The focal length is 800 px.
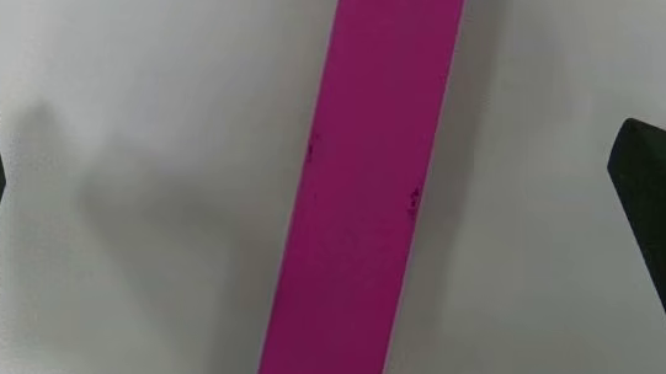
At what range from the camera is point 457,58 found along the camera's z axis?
14.4 centimetres

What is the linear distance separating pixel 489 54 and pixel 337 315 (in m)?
0.05

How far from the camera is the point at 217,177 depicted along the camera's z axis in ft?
0.46

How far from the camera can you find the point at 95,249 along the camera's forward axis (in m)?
0.14

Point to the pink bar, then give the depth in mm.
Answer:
[367, 171], 128 mm

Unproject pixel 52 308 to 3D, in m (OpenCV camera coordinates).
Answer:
(-0.050, 0.022, 0.139)

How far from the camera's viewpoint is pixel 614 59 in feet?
0.48

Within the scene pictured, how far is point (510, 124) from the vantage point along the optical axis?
5.70 inches

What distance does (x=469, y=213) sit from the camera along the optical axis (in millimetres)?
144

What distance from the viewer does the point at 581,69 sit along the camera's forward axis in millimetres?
146

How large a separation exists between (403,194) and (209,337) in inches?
1.71

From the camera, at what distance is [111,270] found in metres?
0.14

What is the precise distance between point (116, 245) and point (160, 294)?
12 millimetres

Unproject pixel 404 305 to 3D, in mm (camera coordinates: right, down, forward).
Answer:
(12, 21, 143)
